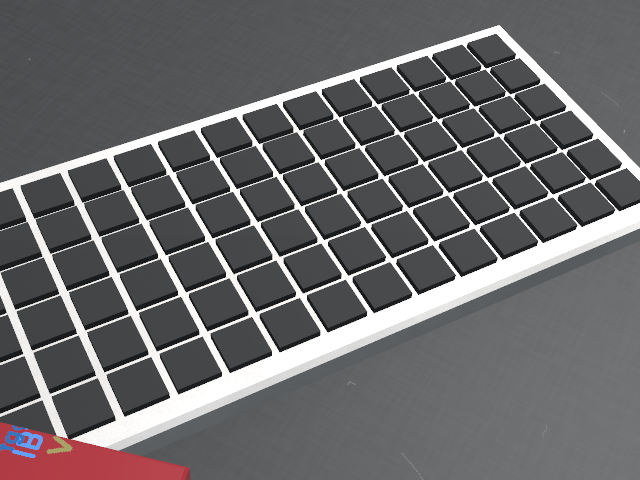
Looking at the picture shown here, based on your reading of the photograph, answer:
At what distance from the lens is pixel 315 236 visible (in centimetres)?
37.1

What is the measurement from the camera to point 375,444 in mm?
336

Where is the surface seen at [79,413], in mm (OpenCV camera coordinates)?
(-78, 56, 318)

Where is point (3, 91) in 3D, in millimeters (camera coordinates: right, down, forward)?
(-141, -66, 437)

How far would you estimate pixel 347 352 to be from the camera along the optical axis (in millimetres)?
345

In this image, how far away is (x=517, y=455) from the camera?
336 mm

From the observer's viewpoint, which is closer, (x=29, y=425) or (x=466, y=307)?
(x=29, y=425)

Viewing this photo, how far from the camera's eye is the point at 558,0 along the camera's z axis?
0.502 metres

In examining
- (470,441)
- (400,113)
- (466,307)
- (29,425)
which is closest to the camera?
(29,425)

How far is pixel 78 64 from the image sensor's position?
1.480 ft

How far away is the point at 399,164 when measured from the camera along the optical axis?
39.8cm

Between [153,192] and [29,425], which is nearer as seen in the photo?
[29,425]

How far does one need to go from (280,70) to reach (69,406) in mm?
201

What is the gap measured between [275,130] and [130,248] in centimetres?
8.3

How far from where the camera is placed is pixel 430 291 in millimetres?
362

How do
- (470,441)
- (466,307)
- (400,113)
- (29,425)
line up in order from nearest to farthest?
(29,425), (470,441), (466,307), (400,113)

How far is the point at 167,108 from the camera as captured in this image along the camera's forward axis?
0.436m

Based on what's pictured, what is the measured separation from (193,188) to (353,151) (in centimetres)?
6.8

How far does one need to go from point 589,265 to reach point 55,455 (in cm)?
24.1

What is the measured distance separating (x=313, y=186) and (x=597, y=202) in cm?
11.4

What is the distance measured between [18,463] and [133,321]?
0.123 m

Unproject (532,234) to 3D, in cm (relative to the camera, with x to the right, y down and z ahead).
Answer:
(8.2, -0.2, 37.8)

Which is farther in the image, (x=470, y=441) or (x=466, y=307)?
(x=466, y=307)
